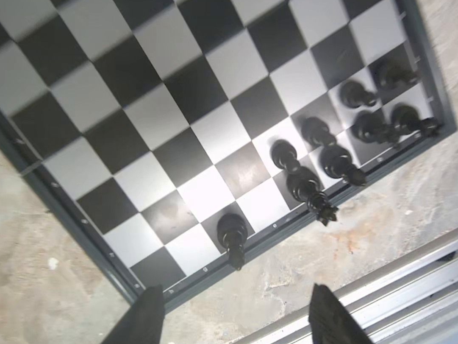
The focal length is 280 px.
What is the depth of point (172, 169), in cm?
17.6
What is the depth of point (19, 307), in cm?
20.8
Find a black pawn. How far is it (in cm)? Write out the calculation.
Location: (232, 233)
Edges: (231, 213), (234, 268)
Apparent span = √((234 − 231)² + (268 − 213)²) = 55 px
Real span ≈ 3.5 cm
Depth = focal length × real span / apparent span = 280 × 3.5 / 55 = 17.8 cm
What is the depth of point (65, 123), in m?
0.162
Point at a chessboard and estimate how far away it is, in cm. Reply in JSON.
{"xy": [137, 84], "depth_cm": 16.2}
